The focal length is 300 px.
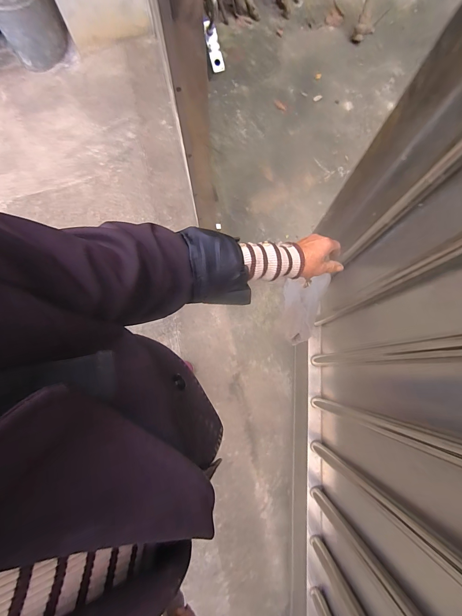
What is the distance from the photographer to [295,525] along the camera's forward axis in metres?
1.050

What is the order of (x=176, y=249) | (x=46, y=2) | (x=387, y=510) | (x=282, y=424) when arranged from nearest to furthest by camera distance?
(x=176, y=249) → (x=387, y=510) → (x=282, y=424) → (x=46, y=2)

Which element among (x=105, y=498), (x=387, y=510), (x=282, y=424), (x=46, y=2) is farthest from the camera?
(x=46, y=2)

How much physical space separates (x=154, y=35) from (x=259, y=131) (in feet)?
2.215

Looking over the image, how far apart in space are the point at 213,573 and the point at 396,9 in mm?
2650

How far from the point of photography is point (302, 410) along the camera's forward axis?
43.86 inches

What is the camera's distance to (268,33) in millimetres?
1469

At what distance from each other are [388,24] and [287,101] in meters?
0.696

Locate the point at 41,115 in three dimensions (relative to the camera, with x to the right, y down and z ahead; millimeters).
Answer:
(-898, -913, 1399)

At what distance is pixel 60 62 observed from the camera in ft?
4.688

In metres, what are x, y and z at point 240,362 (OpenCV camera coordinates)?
(0.040, 0.221, 1.192)

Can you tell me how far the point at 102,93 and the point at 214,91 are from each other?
0.531 m

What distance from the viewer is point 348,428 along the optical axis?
2.621 feet

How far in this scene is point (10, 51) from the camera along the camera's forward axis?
137.9cm

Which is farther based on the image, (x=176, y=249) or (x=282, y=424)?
(x=282, y=424)

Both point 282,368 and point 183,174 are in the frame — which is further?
point 183,174

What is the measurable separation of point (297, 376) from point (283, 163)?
97.1 cm

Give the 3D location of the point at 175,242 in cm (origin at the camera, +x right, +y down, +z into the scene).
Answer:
(-6.7, -7.9, 35.6)

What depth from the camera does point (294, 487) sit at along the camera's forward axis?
42.67 inches

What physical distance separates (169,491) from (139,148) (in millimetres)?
1491

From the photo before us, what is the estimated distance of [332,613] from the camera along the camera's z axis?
726 millimetres

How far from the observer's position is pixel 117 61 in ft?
4.732

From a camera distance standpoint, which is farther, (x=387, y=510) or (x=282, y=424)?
(x=282, y=424)
